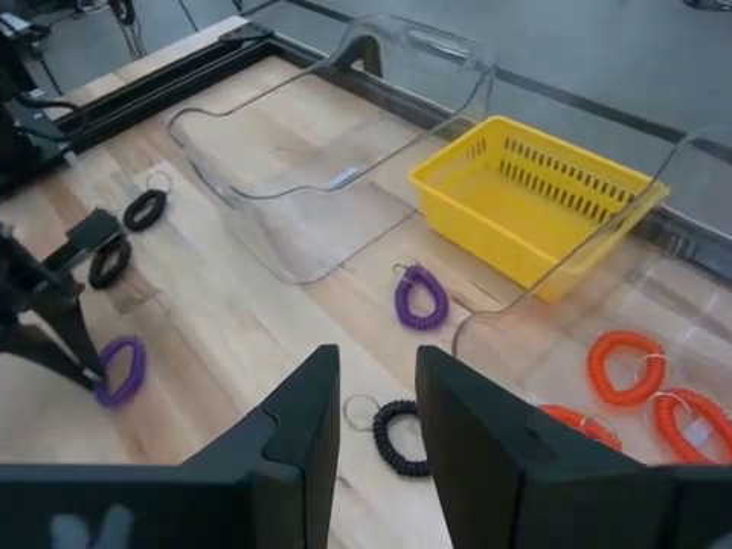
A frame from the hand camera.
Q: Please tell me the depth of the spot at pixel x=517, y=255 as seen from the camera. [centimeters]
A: That's 35.7 cm.
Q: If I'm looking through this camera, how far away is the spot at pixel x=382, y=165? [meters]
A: The depth is 0.501 m.
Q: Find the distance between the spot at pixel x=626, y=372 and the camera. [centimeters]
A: I'd estimate 33.1 cm.
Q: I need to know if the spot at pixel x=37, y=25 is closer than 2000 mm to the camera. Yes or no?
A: No.
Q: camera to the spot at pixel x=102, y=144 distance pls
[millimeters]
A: Maybe 592 mm.
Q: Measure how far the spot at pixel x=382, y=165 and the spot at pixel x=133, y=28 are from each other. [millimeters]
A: About 1544 mm, straight-line.
